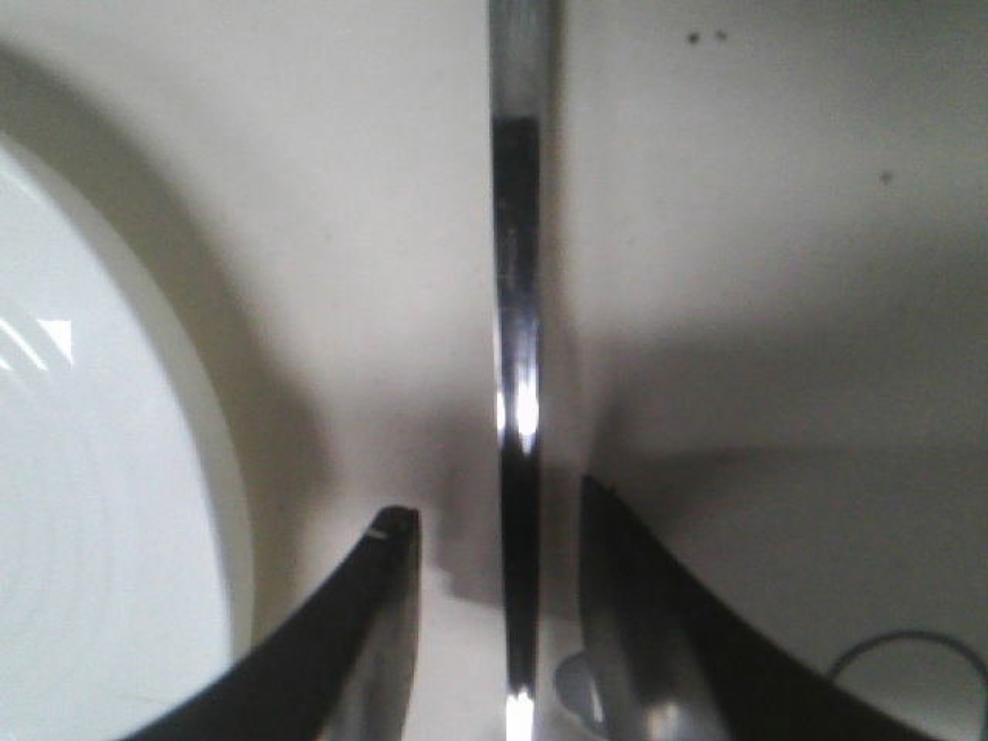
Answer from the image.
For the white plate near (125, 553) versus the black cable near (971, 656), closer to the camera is the black cable.
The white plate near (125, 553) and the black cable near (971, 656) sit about 151 millimeters from each other.
